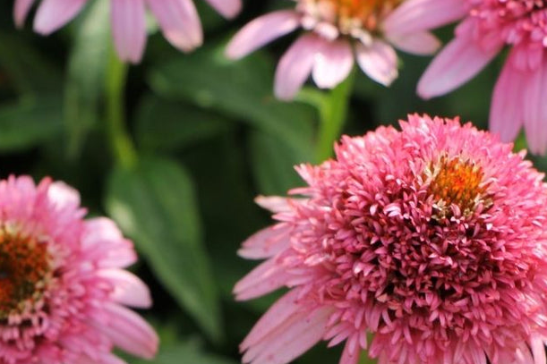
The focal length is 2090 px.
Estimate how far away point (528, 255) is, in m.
0.433
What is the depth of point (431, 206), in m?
0.430
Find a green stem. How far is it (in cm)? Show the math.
Pixel: (118, 113)
Endpoints: (111, 47), (123, 165)
Size in the image = sqrt((123 - 111)^2 + (165 - 47)^2) = 119 px
True size: about 3.3 cm
Depth = focal length * true size / size in the image = 2090 * 3.3 / 119 = 58.0 cm
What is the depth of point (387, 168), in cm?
43.5
